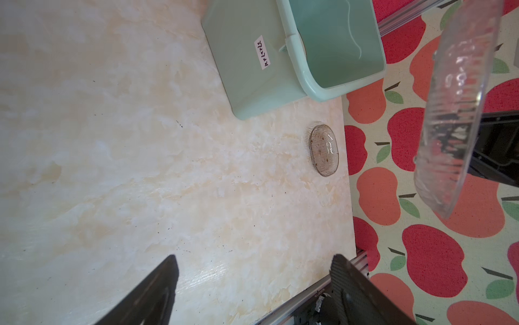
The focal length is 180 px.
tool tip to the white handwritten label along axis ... 9.4 in.
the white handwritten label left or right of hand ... Right.
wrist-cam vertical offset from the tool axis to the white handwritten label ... 4.2 in up.
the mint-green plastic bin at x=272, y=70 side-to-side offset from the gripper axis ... 1.1 in right.
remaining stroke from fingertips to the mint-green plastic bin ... 8.8 in.
